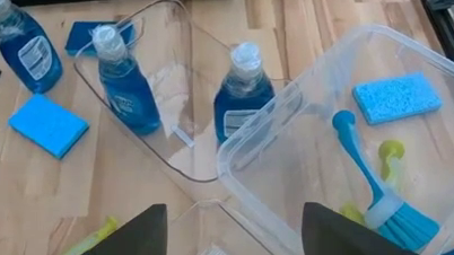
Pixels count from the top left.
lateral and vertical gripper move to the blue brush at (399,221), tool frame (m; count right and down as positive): 0.140, 0.090
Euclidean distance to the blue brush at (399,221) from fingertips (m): 0.223
